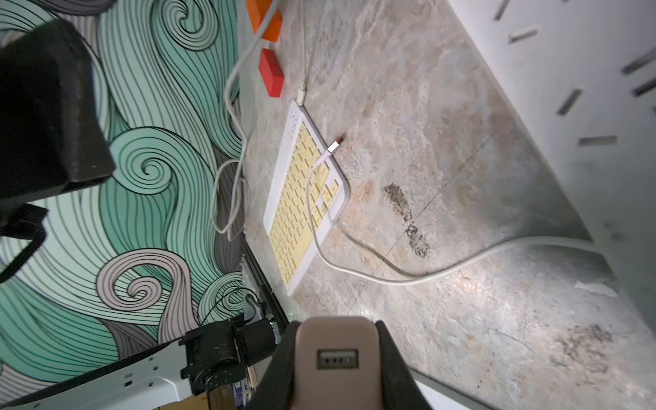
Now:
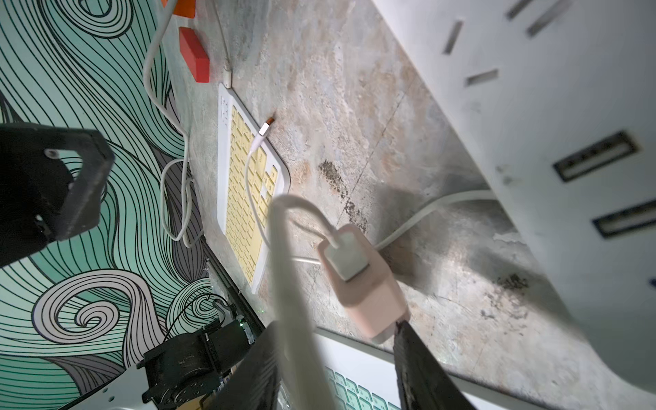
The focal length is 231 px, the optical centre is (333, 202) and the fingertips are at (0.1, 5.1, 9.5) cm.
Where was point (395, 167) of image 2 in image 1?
[470, 201]
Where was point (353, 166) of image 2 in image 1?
[422, 194]
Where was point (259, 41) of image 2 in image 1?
[340, 69]
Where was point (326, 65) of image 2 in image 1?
[408, 99]
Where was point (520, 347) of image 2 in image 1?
[594, 402]
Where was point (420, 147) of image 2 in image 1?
[500, 187]
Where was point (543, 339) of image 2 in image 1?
[624, 399]
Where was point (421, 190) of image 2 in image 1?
[497, 227]
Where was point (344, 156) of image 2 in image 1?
[414, 183]
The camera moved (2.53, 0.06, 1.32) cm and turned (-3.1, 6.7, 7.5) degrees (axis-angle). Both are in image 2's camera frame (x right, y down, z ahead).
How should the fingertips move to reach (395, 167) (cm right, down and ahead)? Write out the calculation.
Same point in image 1: (470, 201)
Lens distortion: small
Corrected for the turn = (470, 201) rotated by (3.1, -6.7, -7.5) degrees = (434, 174)
Parallax in x = 434 − 395 = 39 px
Pixels from centre = 434 − 333 = 101 px
Depth = (focal length × move right − pixels from centre × move ahead) / parallax = (231 × 2.53 − 101 × 1.32) / 39 = (584.43 − 133.32) / 39 = 451.11 / 39 = 11.6 cm
Right of the camera ≈ 3.1 cm
Down from the camera ≈ -1.6 cm
From the fingertips = (right, down, depth) − fingertips = (3.1, -1.6, 11.6) − (0.1, 5.1, 9.5) = (3.0, -6.7, 2.1) cm
Between the fingers? no
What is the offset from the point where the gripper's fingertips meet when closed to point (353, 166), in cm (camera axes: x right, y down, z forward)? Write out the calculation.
Same point in image 1: (422, 194)
Lens distortion: small
Corrected for the turn = (422, 194) rotated by (3.1, -6.7, -7.5) degrees = (390, 173)
Parallax in x = 390 − 353 = 37 px
Pixels from centre = 390 − 333 = 57 px
Depth = (focal length × move right − pixels from centre × move ahead) / parallax = (231 × 2.53 − 57 × 1.32) / 37 = (584.43 − 75.24) / 37 = 509.19 / 37 = 13.8 cm
Right of the camera ≈ 1.2 cm
Down from the camera ≈ -2.0 cm
From the fingertips = (right, down, depth) − fingertips = (1.2, -2.0, 13.8) − (0.1, 5.1, 9.5) = (1.1, -7.1, 4.3) cm
Between the fingers? no
